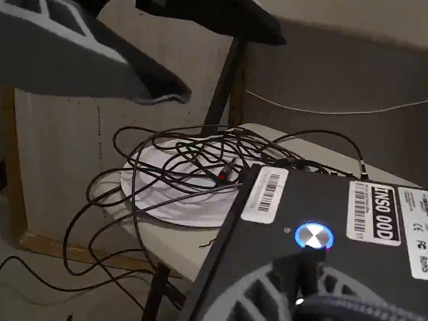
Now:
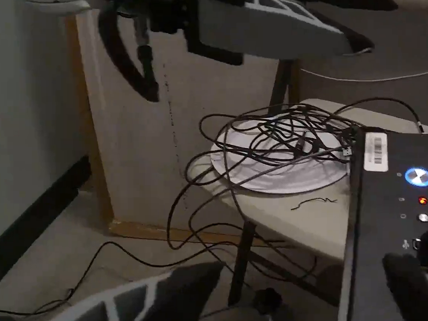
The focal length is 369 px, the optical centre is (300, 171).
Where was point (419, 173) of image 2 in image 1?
[316, 232]
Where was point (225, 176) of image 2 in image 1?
[130, 199]
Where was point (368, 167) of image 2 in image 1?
[247, 215]
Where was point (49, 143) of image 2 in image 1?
out of view
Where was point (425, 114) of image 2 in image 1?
[370, 154]
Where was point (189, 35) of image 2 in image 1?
moved
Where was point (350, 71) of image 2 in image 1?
[299, 101]
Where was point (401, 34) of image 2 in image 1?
[356, 69]
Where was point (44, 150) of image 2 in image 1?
out of view
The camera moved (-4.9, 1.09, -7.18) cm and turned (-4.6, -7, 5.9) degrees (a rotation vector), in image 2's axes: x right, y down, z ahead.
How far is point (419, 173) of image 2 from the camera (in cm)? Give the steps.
Match in image 1: (316, 232)
Lens distortion: small
Corrected for the turn = (316, 232) rotated by (4.6, 7, -5.9) degrees = (366, 198)
Parallax in x = 366 - 419 = -53 px
Pixels from centre = 366 - 300 = 66 px
Depth = (focal length * move right - pixels from centre * move ahead) / parallax = (369 * (-4.9) - 66 * (-7.18)) / (-53) = (-1808.1 - (-473.88)) / (-53) = -1334.22 / (-53) = 25.2 cm
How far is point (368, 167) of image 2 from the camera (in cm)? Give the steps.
Match in image 1: (247, 215)
Lens distortion: small
Corrected for the turn = (247, 215) rotated by (4.6, 7, -5.9) degrees = (296, 188)
Parallax in x = 296 - 368 = -72 px
Pixels from centre = 296 - 300 = -4 px
Depth = (focal length * move right - pixels from centre * move ahead) / parallax = (369 * (-4.9) - (-4) * (-7.18)) / (-72) = (-1808.1 - 28.72) / (-72) = -1836.82 / (-72) = 25.5 cm
